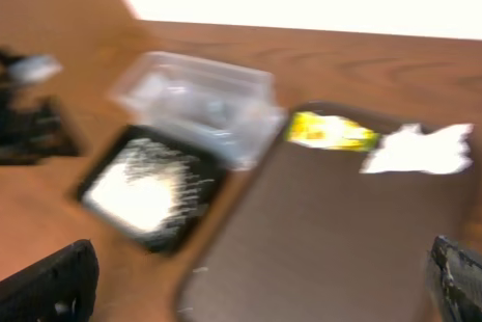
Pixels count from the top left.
- How far the fingers are from the brown tray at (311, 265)?
A: 0.619 metres
B: 0.371 metres
- B: 0.371 metres
